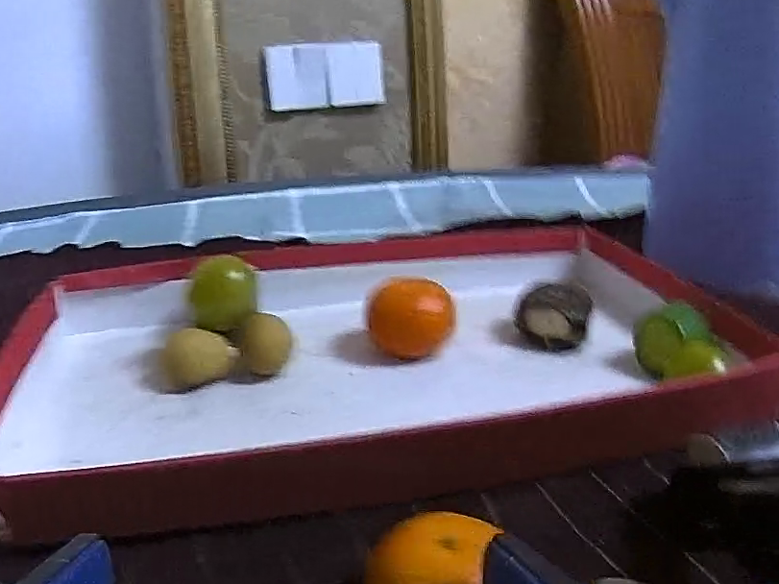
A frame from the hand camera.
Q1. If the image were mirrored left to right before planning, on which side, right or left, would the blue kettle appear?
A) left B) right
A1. A)

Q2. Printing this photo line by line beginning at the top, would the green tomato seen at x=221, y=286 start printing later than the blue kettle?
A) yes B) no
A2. A)

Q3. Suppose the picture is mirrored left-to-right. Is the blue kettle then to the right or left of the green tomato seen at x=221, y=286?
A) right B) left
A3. B)

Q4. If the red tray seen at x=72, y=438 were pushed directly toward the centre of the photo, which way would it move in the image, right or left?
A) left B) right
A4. B)

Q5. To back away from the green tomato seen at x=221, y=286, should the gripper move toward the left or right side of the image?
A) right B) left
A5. A)

